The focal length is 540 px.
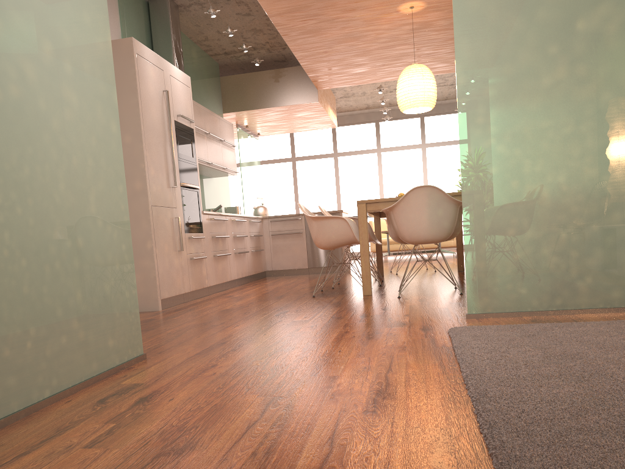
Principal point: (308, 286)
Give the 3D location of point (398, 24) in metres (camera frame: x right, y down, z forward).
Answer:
(0.99, -2.89, 5.94)

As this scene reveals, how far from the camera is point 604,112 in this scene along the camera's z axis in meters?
2.84

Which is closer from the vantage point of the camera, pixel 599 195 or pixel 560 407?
pixel 560 407

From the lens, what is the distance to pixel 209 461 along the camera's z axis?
4.31ft

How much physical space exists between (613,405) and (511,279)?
5.38 feet

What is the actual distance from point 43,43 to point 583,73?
259cm

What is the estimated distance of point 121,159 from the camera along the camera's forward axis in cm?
251

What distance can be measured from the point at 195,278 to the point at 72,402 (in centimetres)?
353

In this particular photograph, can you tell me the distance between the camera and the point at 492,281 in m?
3.03

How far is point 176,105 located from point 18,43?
136 inches

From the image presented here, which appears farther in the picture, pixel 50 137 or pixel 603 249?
pixel 603 249

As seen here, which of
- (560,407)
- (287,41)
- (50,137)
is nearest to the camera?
(560,407)

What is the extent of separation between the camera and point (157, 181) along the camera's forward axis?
472 centimetres

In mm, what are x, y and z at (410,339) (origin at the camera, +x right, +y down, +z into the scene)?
(492, 256, 2604)

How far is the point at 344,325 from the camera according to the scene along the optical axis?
3155 mm

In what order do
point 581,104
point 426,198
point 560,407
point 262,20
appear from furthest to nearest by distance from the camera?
point 262,20, point 426,198, point 581,104, point 560,407

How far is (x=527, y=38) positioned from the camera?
9.43 feet

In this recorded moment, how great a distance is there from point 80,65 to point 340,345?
1.66 meters

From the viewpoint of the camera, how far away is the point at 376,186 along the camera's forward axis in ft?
41.5

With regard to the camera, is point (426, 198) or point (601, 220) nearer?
point (601, 220)

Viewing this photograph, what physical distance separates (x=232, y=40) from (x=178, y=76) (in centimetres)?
277

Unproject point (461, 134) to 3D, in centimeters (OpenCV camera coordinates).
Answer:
(85, -84, 298)

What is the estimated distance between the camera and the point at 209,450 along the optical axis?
4.54ft
